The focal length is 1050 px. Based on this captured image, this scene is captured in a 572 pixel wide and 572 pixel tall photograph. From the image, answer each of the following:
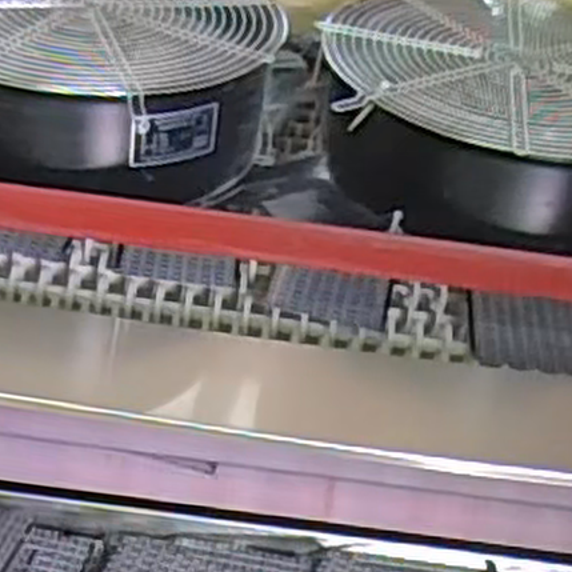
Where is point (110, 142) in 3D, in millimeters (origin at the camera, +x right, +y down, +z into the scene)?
(-140, -113, 841)

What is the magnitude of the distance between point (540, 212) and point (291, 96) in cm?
25.1

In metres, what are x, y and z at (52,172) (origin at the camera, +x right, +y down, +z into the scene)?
(-0.183, -0.088, 0.825)

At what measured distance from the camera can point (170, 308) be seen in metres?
0.855

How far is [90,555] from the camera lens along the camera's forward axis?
0.701m

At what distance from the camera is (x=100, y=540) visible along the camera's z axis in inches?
28.08

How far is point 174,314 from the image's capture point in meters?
0.835

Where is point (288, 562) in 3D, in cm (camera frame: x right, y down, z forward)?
(0.2, 19.2, 71.6)

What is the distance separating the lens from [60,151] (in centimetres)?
82.3

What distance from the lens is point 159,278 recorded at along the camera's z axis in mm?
882

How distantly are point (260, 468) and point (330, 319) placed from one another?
0.190 metres

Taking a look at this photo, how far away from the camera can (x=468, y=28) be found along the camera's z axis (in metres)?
0.920

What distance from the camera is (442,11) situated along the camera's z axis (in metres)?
0.944

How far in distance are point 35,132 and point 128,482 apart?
28.3 cm

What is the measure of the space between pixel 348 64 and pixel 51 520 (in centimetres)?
42.6

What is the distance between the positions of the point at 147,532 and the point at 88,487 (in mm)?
57

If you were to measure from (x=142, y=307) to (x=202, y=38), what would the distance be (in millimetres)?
217

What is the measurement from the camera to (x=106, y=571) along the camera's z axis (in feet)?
2.266
